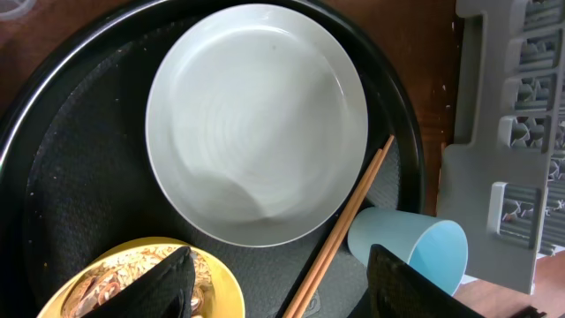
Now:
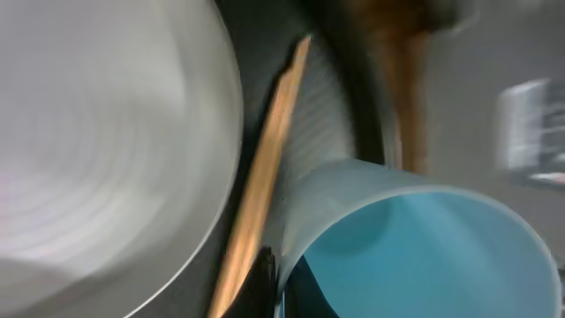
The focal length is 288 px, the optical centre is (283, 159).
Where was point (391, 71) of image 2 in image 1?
[426, 161]
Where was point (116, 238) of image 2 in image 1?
[286, 203]
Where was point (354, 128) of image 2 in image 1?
[402, 186]
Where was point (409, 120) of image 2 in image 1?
[431, 193]
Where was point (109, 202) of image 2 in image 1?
[290, 184]
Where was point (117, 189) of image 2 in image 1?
[295, 179]
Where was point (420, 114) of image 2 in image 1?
[438, 191]
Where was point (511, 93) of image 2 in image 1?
[495, 185]
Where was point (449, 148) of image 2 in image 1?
[453, 216]
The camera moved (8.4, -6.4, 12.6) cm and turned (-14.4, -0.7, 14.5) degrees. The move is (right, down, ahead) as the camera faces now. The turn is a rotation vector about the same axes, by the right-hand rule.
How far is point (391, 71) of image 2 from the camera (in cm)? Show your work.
In image 1: (426, 161)
Lens distortion: small
Without the rotation = (426, 161) rotated by (14.4, 0.7, -14.5) degrees = (424, 49)
Shift in x = 424 - 391 = 33 px
Pixels from centre = 424 - 283 = 141 px
Depth = (focal length * move right - pixels from centre * move ahead) / shift = (288 * 8.4 - 141 * 12.6) / 33 = (2419.2 - 1776.6) / 33 = 642.6 / 33 = 19.5 cm
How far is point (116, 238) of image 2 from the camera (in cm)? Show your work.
In image 1: (286, 203)
Lens distortion: small
Without the rotation = (286, 203) rotated by (14.4, 0.7, -14.5) degrees = (291, 128)
Shift in x = 291 - 116 = 175 px
Pixels from centre = 291 - 283 = 8 px
Depth = (focal length * move right - pixels from centre * move ahead) / shift = (288 * 8.4 - 8 * 12.6) / 175 = (2419.2 - 100.8) / 175 = 2318.4 / 175 = 13.2 cm
